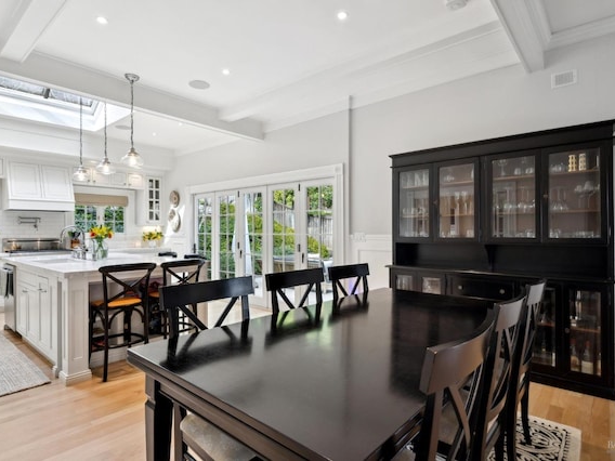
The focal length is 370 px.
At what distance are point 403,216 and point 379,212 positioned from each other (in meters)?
0.54

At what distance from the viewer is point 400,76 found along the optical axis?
3779 millimetres

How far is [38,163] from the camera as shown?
6.14 meters

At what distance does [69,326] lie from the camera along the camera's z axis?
3.00 m

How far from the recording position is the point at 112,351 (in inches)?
137

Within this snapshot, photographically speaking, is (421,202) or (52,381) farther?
(421,202)

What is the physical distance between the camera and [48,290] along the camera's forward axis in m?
3.27

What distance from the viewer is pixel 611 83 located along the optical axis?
307cm

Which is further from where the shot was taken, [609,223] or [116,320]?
[116,320]

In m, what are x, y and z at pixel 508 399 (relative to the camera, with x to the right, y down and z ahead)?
(0.85, 0.72, 1.59)

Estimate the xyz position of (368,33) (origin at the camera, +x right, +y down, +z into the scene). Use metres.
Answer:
(0.52, -1.69, 3.19)

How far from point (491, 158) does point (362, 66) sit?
4.91 feet

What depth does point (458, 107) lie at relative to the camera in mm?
3819

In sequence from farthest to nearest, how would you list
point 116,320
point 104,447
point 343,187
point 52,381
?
point 343,187, point 116,320, point 52,381, point 104,447

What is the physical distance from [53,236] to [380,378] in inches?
286

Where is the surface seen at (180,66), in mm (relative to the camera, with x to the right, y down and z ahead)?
(-1293, -1665, 3734)

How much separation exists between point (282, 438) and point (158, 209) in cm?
768

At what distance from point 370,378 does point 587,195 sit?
2725 mm

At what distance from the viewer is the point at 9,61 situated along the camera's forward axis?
10.6 ft

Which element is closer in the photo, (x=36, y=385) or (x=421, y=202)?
(x=36, y=385)

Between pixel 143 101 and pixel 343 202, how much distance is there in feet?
8.64

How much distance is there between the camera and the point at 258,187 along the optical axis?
5889 mm

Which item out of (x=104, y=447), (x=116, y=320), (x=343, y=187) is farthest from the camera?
(x=343, y=187)
